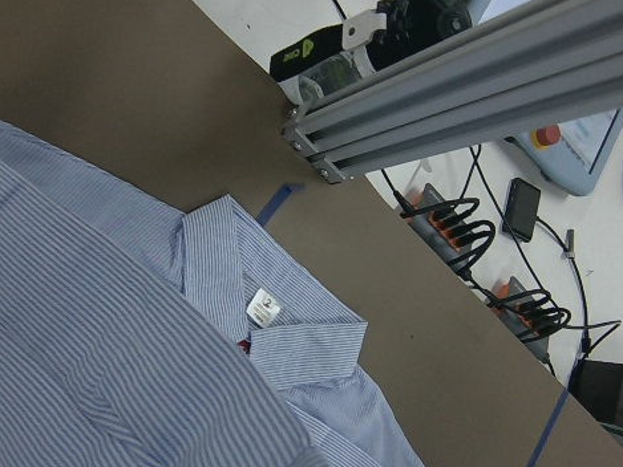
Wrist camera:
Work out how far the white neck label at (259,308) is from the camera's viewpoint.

~48.5 centimeters.

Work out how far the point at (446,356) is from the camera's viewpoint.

~58.8 centimeters.

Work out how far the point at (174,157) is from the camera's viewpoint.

~45.8 centimeters.

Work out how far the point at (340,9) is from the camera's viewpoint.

~68.1 centimeters.

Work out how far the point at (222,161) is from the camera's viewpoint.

~47.8 centimeters.

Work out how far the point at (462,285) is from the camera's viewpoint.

~60.5 centimeters.

